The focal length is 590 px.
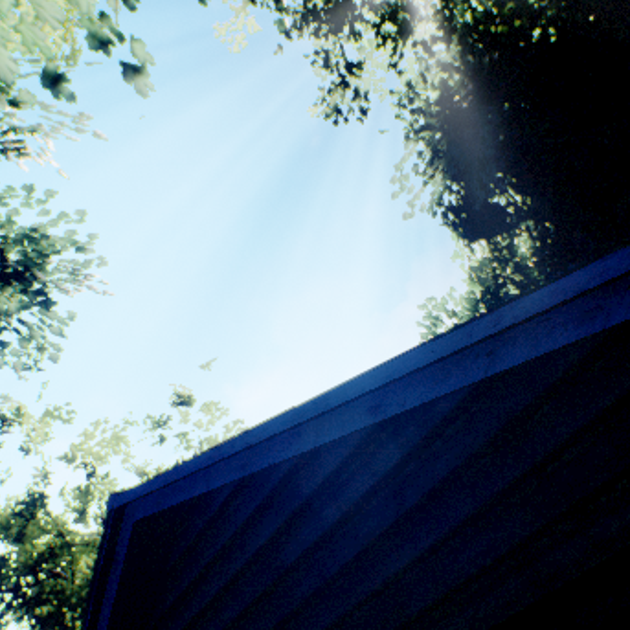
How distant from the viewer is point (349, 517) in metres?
3.39

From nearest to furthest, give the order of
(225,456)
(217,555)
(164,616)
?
1. (225,456)
2. (217,555)
3. (164,616)

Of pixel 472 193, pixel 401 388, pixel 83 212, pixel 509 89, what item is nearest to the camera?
pixel 401 388

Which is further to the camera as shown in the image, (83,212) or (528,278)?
(83,212)

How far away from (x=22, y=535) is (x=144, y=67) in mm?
19313

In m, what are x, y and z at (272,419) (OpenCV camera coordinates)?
(-0.20, 0.54, 2.93)

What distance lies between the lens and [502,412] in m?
2.68

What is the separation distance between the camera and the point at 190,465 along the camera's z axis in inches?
137

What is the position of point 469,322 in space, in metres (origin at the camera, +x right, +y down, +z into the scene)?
(0.57, 0.04, 2.12)

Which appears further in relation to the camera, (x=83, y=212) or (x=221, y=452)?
(x=83, y=212)

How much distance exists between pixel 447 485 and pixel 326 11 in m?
6.93

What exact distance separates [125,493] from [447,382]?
270 centimetres

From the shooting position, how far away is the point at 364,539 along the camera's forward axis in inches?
130

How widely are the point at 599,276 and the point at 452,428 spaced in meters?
1.31

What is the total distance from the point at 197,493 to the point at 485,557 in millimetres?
1767

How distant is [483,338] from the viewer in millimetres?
2107

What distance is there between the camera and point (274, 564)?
3.90 m

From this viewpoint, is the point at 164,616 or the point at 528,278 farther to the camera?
the point at 528,278

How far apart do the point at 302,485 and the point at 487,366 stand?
1.91m

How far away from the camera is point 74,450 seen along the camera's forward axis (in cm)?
2220

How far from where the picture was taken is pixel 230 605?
14.0ft

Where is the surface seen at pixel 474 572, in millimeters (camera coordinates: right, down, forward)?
(802, 1293, 2790)

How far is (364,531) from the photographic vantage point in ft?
10.9
